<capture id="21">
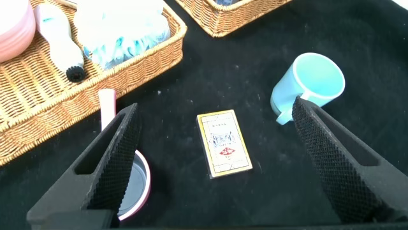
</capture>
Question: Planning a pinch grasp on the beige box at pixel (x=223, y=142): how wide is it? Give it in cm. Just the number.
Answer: 6

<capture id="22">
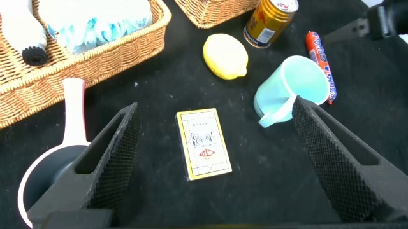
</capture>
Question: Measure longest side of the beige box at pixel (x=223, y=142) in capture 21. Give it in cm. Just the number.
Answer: 10

